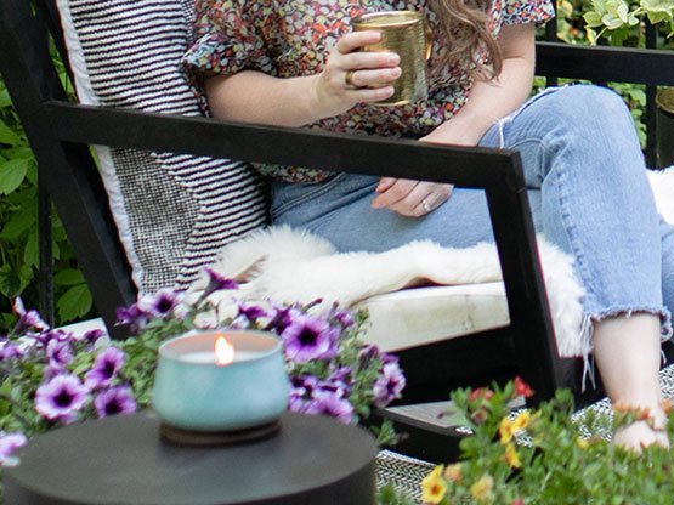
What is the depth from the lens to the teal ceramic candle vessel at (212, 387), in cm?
230.6
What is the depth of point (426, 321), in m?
3.418
